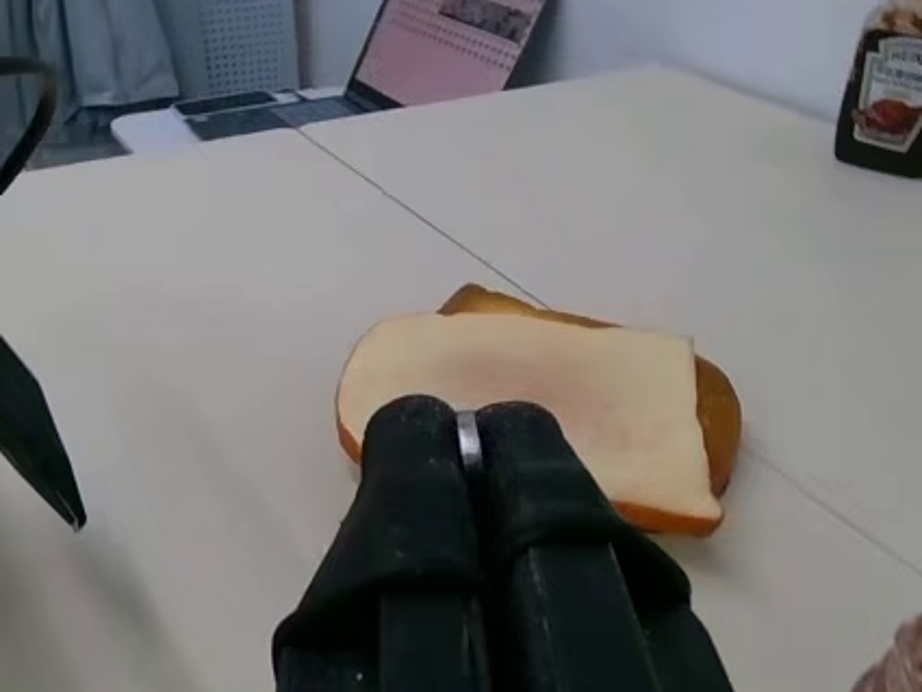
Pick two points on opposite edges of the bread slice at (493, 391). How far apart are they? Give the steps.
Real size ~ 14.9 cm
Edge pixels: (353, 357), (737, 450)
Apparent size = sqrt((737 - 353)**2 + (450 - 357)**2) = 395 px
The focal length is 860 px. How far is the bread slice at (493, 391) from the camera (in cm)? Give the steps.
Depth = focal length * real size / apparent size = 860 * 14.9 / 395 = 32.4 cm
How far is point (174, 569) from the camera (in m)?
0.28
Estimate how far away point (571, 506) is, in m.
0.07
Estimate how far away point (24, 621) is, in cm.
26.5
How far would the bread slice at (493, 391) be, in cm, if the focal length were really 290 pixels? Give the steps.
Depth = focal length * real size / apparent size = 290 * 14.9 / 395 = 10.9 cm
